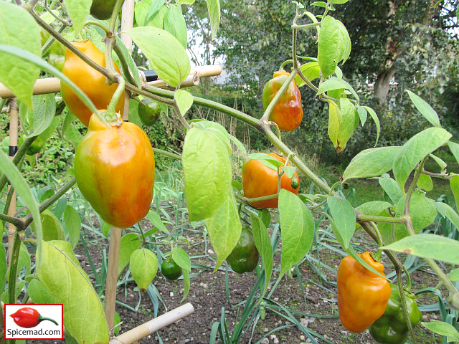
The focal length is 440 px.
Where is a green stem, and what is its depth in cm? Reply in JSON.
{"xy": [13, 269], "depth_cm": 33.1}
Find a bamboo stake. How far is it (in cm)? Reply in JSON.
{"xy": [12, 153], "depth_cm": 44.8}
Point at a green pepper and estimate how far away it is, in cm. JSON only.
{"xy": [244, 253], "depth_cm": 40.8}
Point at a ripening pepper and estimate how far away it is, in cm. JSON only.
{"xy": [116, 170], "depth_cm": 23.5}
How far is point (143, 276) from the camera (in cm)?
39.6
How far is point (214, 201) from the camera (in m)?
0.23
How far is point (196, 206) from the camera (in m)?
0.23
